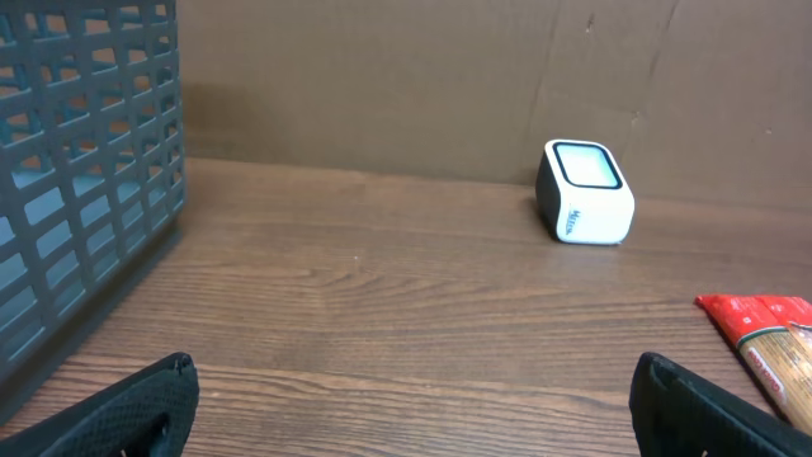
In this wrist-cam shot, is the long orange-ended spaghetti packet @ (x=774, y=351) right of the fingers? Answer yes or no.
yes
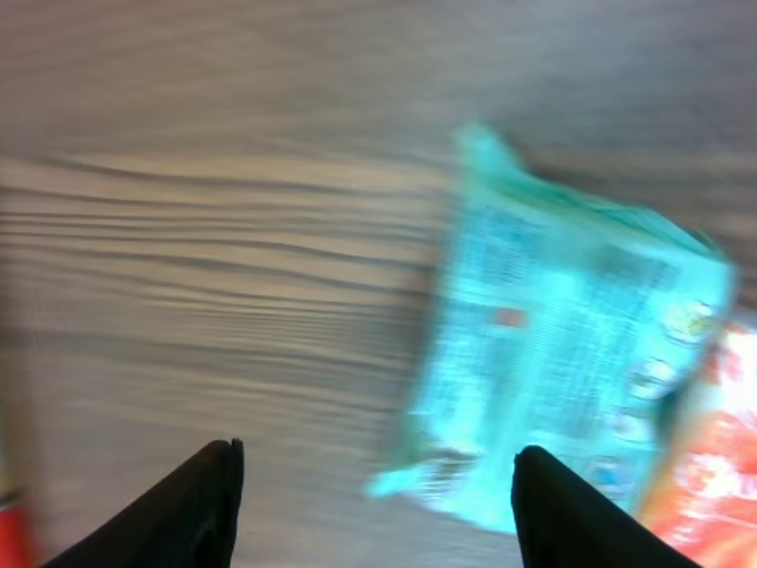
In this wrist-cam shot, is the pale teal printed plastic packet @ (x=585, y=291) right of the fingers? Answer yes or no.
yes
